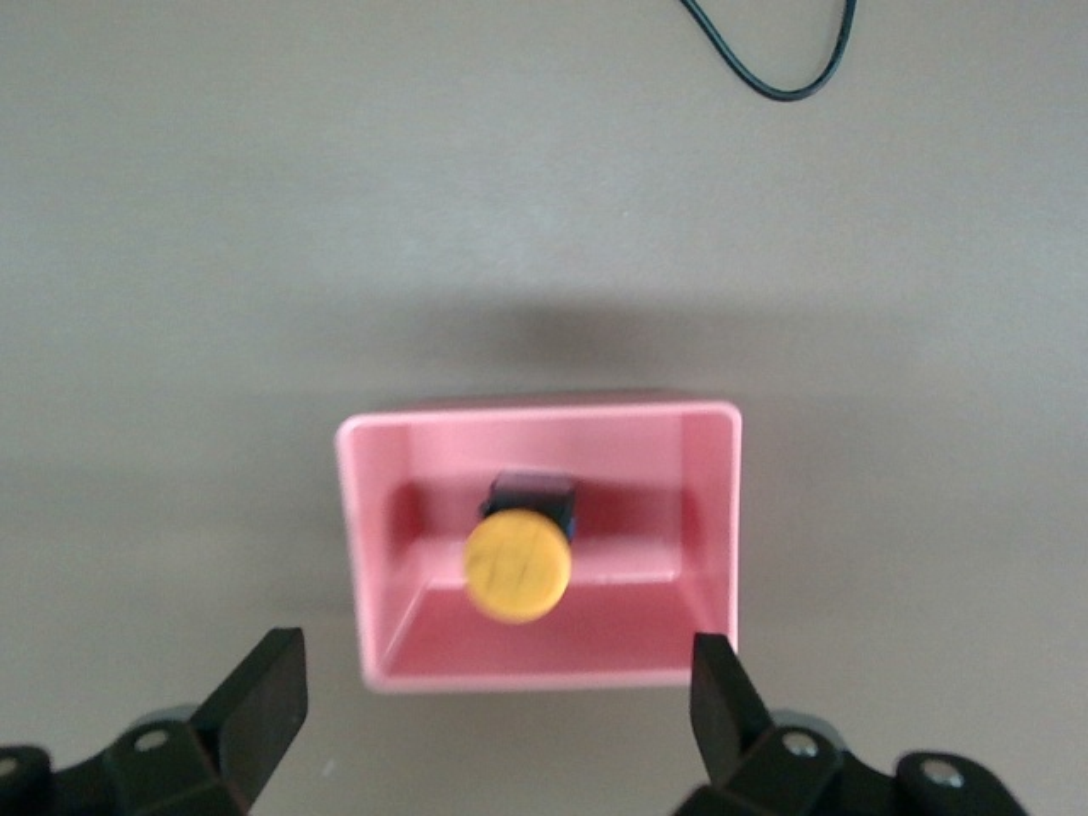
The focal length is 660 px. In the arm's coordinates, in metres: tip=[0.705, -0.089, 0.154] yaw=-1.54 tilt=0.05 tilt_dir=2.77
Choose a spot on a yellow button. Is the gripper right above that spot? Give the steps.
Yellow button: pixel (519, 551)
Going straight down, the gripper lands at: (519, 549)
Offset right in the picture ≈ 0.000 m
Offset up in the picture ≈ -0.001 m
Picture right, in the arm's axes = (cos(yaw), sin(yaw)) = (cos(-1.54), sin(-1.54)) = (0.031, -1.000)
Picture up, in the arm's axes = (-sin(yaw), cos(yaw)) = (1.000, 0.031)
Move = offset right × picture right + offset up × picture up = 0.000 × (0.031, -1.000) + (-0.001) × (1.000, 0.031) = (-0.001, 0.000) m
Goal = tip + move = (0.705, -0.089) + (-0.001, 0.000) = (0.704, -0.089) m
Length of the move = √((-0.001)² + 0.000²) = 0.001 m
Lined up (within 0.02 m)? 0.001 < 0.02, so yes
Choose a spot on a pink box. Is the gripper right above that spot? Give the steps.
Pink box: pixel (655, 466)
Going straight down, the gripper lands at: (519, 549)
Offset right in the picture ≈ 0.059 m
Offset up in the picture ≈ 0.009 m
Picture right, in the arm's axes = (cos(yaw), sin(yaw)) = (cos(-1.54), sin(-1.54)) = (0.031, -1.000)
Picture up, in the arm's axes = (-sin(yaw), cos(yaw)) = (1.000, 0.031)
Move = offset right × picture right + offset up × picture up = 0.059 × (0.031, -1.000) + 0.009 × (1.000, 0.031) = (0.011, -0.059) m
Goal = tip + move = (0.705, -0.089) + (0.011, -0.059) = (0.716, -0.148) m
Length of the move = √(0.011² + (-0.059)²) = 0.060 m
Lined up (within 0.02 m)? 0.060 ≥ 0.02, so no
